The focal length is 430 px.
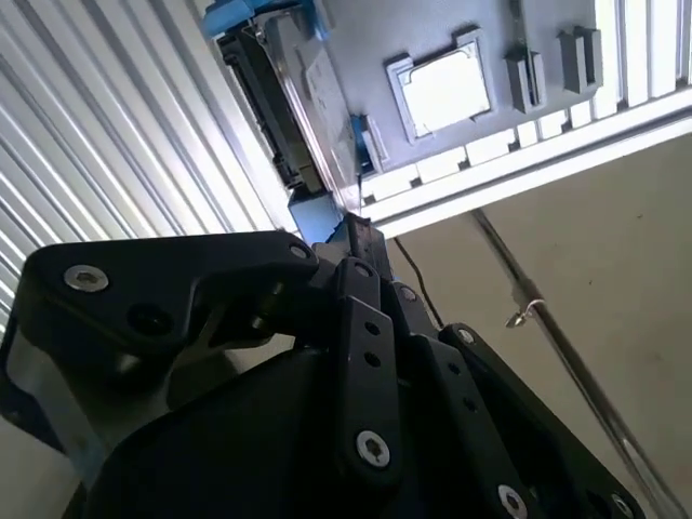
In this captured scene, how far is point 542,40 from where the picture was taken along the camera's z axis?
27.7 cm

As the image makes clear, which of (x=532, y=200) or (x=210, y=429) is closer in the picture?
(x=210, y=429)

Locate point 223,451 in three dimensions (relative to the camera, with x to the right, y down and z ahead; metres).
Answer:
(-0.018, 0.029, 0.062)

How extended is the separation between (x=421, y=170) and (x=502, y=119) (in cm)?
6.8

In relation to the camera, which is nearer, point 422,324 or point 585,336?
point 422,324

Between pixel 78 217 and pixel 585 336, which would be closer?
pixel 78 217

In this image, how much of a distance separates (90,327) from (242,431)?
0.029 m

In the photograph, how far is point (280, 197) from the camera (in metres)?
0.350

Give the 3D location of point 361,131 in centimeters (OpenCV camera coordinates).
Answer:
(1.2, -8.9, 30.2)

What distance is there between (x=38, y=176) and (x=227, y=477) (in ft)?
1.233

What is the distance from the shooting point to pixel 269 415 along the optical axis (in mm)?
72

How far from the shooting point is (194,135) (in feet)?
1.057

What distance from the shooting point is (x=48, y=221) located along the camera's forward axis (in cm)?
36.3

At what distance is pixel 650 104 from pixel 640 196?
42.44 inches

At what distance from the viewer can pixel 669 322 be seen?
1.386 metres

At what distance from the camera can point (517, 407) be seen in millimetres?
96

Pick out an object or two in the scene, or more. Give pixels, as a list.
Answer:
- disk [321,100]

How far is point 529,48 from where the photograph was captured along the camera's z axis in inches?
10.86
